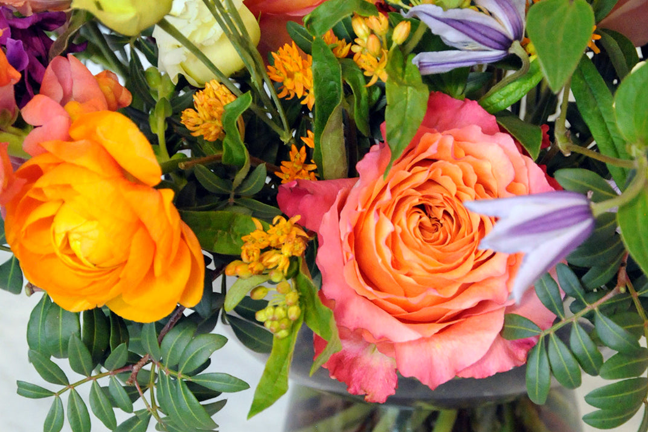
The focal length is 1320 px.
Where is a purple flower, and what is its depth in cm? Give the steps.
Location: (536, 231)
Opposite edges: (479, 245), (593, 216)
Apparent size = sqrt((593 - 479)^2 + (245 - 216)^2) = 118 px
Real size: about 3.5 cm
Depth = focal length * real size / apparent size = 1320 * 3.5 / 118 = 39.2 cm
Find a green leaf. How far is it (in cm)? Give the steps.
Location: (327, 113)
Opposite edges: (323, 39), (332, 179)
Apparent size = sqrt((332 - 323)^2 + (179 - 39)^2) = 140 px
Real size: about 5.0 cm
Depth = focal length * real size / apparent size = 1320 * 5.0 / 140 = 47.1 cm
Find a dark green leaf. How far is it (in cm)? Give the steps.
Location: (403, 103)
Opposite edges: (389, 168), (399, 49)
Apparent size = sqrt((399 - 389)^2 + (168 - 49)^2) = 119 px
Real size: about 4.1 cm
Depth = focal length * real size / apparent size = 1320 * 4.1 / 119 = 45.5 cm
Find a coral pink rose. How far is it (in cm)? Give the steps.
Location: (421, 255)
Opposite edges: (381, 400), (447, 96)
Apparent size = sqrt((447 - 381)^2 + (400 - 96)^2) = 311 px
Real size: about 11.5 cm
Depth = focal length * real size / apparent size = 1320 * 11.5 / 311 = 48.8 cm
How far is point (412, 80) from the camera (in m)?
0.457
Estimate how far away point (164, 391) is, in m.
0.530
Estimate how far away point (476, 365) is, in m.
0.507
